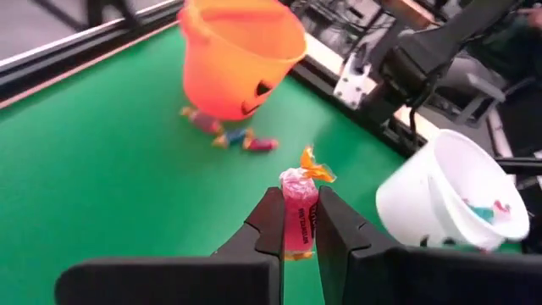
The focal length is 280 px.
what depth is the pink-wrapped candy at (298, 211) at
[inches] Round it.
Around 4 inches.
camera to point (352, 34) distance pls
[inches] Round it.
Around 95 inches.
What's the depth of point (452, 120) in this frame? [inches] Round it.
Around 70 inches.
